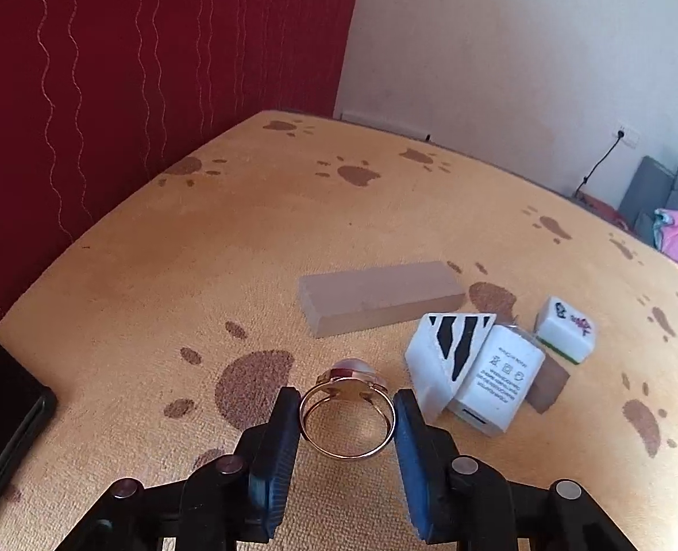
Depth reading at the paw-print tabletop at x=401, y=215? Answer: 27.2 cm.
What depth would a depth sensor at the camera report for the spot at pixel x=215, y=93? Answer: 34.5 cm.
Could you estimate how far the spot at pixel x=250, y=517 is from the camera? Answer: 6.3 cm.
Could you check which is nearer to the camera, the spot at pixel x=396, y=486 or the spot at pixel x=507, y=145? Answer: The spot at pixel x=396, y=486.
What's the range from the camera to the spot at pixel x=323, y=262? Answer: 21.0 cm.
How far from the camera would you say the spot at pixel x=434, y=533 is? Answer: 5.9 cm.
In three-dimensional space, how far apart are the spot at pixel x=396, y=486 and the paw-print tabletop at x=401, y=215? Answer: 20.3 cm.
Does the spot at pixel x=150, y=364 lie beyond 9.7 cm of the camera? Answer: Yes.
